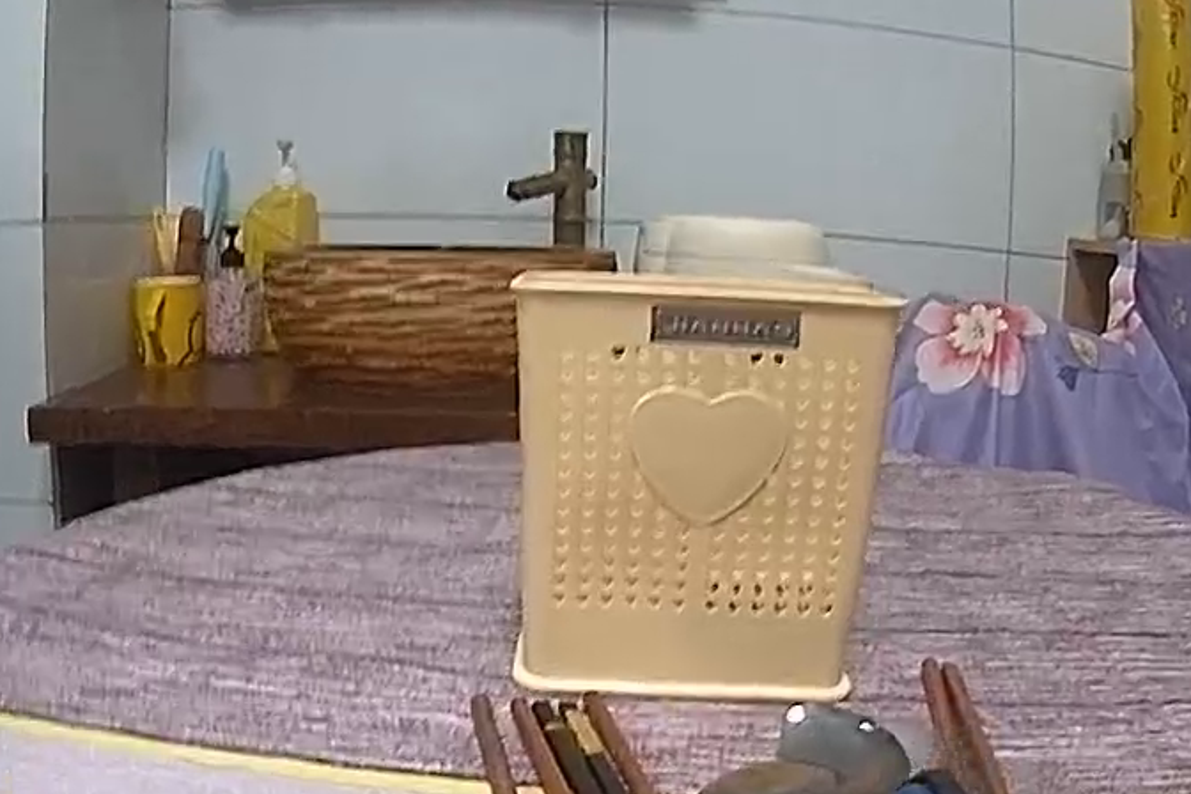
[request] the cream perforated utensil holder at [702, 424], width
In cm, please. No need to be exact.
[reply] About 13 centimeters, judging by the image.
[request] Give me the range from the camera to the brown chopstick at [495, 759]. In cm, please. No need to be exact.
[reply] Roughly 36 centimeters.
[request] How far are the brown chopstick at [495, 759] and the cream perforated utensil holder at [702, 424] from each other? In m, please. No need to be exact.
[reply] Estimated: 0.14 meters.
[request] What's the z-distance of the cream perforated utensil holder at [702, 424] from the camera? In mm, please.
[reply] Approximately 378 millimeters.
